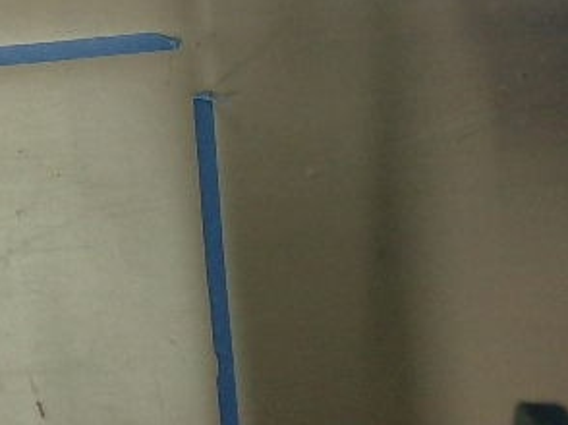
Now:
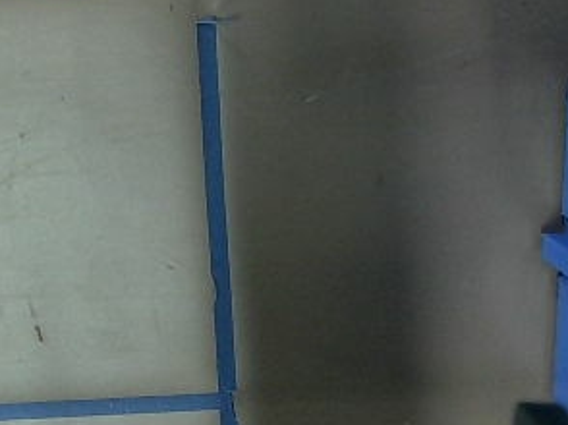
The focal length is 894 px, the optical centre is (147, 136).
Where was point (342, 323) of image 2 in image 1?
[346, 395]
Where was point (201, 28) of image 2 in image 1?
[198, 103]
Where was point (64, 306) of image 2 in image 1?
[65, 382]
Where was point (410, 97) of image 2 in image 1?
[411, 170]
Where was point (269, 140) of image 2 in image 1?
[269, 214]
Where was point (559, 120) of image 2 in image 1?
[561, 191]
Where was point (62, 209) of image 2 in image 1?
[61, 286]
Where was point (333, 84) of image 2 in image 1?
[333, 157]
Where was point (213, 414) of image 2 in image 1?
out of view
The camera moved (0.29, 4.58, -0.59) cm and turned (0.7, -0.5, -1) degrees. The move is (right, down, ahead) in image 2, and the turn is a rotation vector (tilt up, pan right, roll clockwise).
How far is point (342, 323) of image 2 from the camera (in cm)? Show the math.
In image 1: (346, 395)
Lens distortion: small
Without the rotation = (346, 395) rotated by (-0.7, 0.5, 1) degrees = (350, 411)
Disparity in y = 411 − 323 = 88 px
Pixels from centre = 411 − 136 = 275 px
Depth = (focal length × move down − pixels from centre × move ahead) ÷ disparity = (894 × 4.58 − 275 × (-0.59)) ÷ 88 = (4094.52 − (-162.25)) ÷ 88 = 4256.77 ÷ 88 = 48.4 cm
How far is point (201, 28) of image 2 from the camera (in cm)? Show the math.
In image 1: (198, 103)
Lens distortion: small
Without the rotation = (198, 103) rotated by (-0.7, 0.5, 1) degrees = (206, 115)
Disparity in y = 115 − 28 = 87 px
Pixels from centre = 115 − 136 = -21 px
Depth = (focal length × move down − pixels from centre × move ahead) ÷ disparity = (894 × 4.58 − (-21) × (-0.59)) ÷ 87 = (4094.52 − 12.39) ÷ 87 = 4082.13 ÷ 87 = 46.9 cm
